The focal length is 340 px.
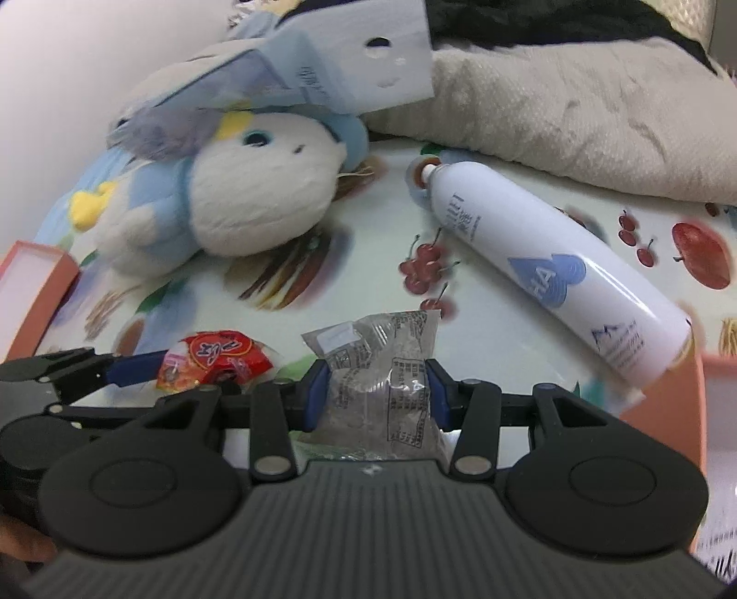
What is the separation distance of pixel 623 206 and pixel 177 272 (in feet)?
1.438

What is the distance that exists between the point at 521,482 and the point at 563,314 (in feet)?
0.573

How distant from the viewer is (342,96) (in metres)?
0.237

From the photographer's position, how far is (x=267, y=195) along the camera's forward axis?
0.216 m

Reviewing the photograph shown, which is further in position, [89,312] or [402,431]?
[89,312]

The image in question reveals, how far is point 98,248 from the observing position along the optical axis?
222 mm

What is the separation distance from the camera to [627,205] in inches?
10.47

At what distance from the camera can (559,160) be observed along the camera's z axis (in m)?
0.271

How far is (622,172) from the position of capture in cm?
24.8

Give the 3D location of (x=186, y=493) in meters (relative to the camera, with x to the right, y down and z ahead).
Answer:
(-0.032, 0.035, 0.043)

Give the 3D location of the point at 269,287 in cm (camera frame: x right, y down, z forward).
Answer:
(-8.3, 0.1, 26.1)

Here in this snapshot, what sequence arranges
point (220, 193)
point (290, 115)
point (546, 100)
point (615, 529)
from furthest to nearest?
point (546, 100), point (290, 115), point (220, 193), point (615, 529)

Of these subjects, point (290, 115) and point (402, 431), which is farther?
point (290, 115)

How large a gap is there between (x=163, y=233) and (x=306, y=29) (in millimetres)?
177

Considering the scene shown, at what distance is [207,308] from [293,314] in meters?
0.078

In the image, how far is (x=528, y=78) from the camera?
0.897 ft

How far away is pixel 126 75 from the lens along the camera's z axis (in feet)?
2.657
